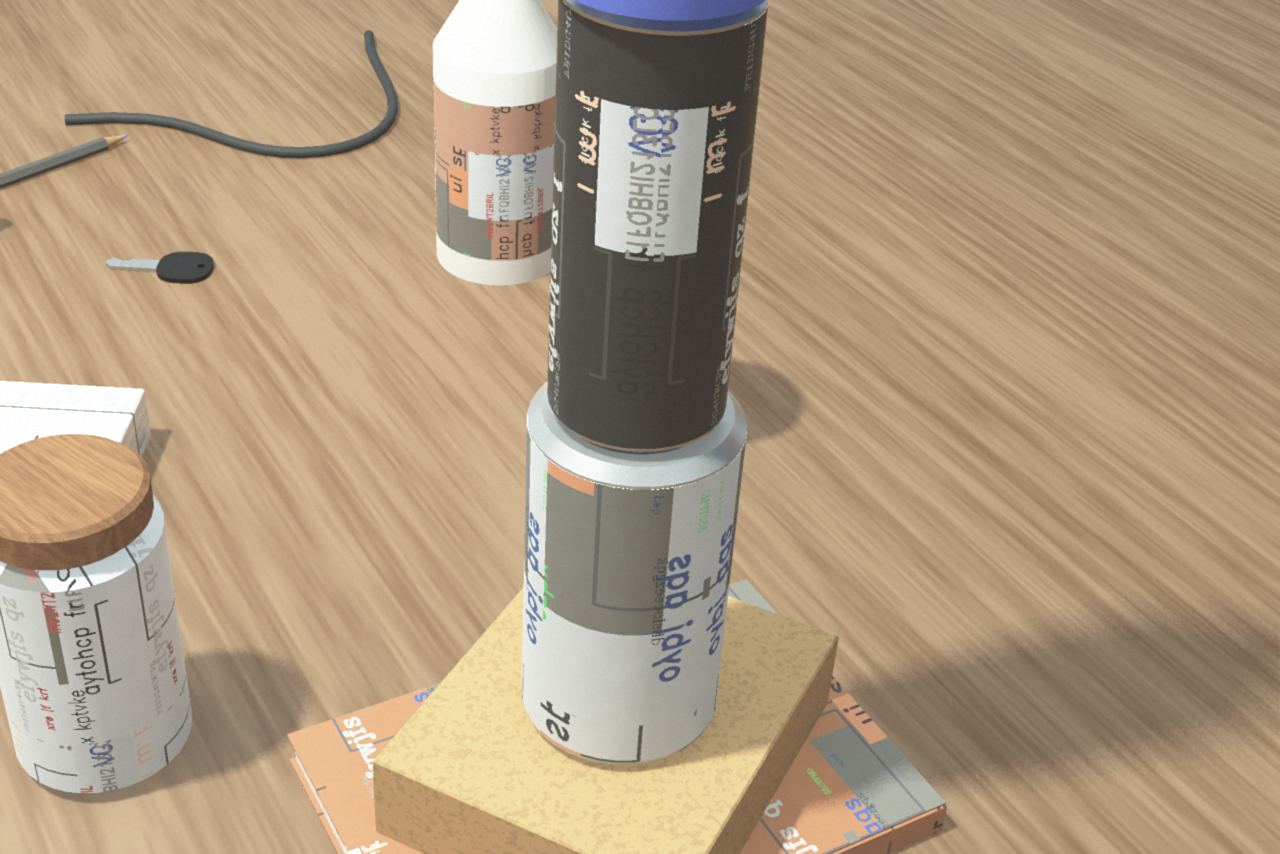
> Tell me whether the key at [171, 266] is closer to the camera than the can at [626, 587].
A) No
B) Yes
A) No
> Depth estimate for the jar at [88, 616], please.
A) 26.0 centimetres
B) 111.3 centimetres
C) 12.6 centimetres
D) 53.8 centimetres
D) 53.8 centimetres
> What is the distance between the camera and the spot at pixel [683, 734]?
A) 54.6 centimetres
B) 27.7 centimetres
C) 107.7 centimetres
A) 54.6 centimetres
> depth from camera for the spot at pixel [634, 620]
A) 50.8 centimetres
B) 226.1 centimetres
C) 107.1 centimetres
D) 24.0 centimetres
A) 50.8 centimetres
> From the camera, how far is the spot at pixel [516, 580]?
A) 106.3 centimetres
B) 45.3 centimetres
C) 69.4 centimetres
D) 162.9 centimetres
C) 69.4 centimetres
